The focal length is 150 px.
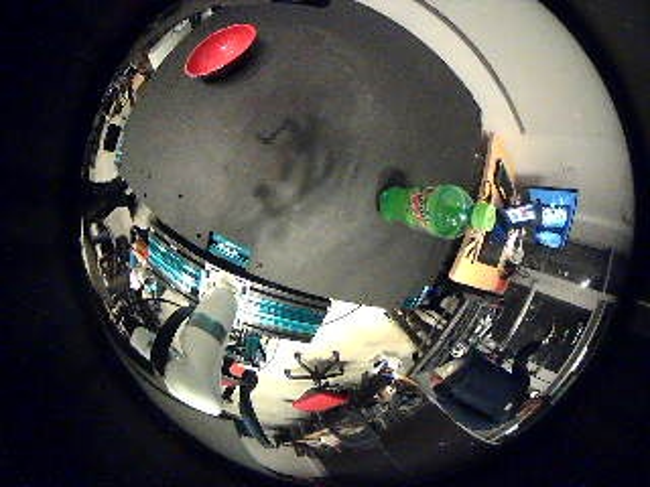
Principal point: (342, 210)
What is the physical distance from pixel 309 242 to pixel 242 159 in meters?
0.21

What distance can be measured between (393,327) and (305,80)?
154.7 centimetres

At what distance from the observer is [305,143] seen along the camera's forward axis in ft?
0.95

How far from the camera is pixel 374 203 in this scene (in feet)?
1.12

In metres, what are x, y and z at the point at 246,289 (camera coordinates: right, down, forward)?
(-0.278, 0.230, 0.341)

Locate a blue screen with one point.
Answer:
(555, 216)

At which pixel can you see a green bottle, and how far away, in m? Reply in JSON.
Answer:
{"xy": [437, 207], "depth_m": 0.177}

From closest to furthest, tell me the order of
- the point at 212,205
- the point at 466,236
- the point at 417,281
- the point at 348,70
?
1. the point at 212,205
2. the point at 348,70
3. the point at 417,281
4. the point at 466,236

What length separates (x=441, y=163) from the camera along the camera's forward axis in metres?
0.41

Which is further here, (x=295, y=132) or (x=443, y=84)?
(x=443, y=84)

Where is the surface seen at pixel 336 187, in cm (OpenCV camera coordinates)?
(-2.3, -3.7, 31.4)

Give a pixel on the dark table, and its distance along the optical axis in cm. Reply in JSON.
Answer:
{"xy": [305, 102], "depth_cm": 28.1}

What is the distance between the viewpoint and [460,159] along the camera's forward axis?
0.44 meters

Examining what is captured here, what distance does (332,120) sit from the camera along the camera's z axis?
0.30 meters

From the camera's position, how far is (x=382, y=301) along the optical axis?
1.210 ft

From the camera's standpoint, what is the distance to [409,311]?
1321 mm

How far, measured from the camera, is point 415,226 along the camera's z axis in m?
0.23

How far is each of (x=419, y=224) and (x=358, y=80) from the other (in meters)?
0.37

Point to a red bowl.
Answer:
(220, 49)

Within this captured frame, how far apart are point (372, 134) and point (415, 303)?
52.8 centimetres

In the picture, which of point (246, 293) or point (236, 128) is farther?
point (246, 293)
